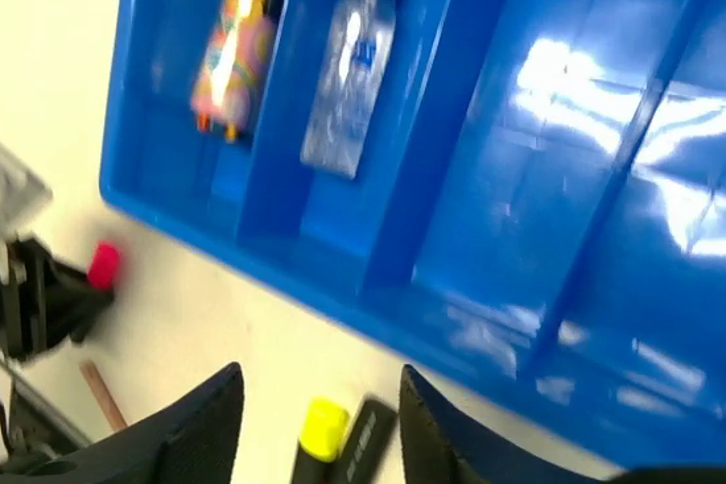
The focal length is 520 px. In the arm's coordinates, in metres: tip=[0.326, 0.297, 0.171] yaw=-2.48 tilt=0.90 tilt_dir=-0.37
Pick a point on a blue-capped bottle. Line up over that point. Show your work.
Blue-capped bottle: pixel (363, 17)
Spot straight below the gripper: (431, 335)
Gap right in the picture ≈ -0.061 m
Gap up in the picture ≈ 0.153 m
Picture right, in the arm's axes = (cos(yaw), sin(yaw)) = (cos(-2.48), sin(-2.48)) = (-0.789, -0.614)
Picture up, in the arm's axes = (-sin(yaw), cos(yaw)) = (0.614, -0.789)
Move = gap right × picture right + gap up × picture up = -0.061 × (-0.789, -0.614) + 0.153 × (0.614, -0.789) = (0.142, -0.083) m
Target = tip + move = (0.326, 0.297) + (0.142, -0.083) = (0.468, 0.214) m
Length of the move = √(0.142² + (-0.083)²) = 0.164 m
Lined up before the move (within 0.02 m)? 0.164 ≥ 0.02, so no
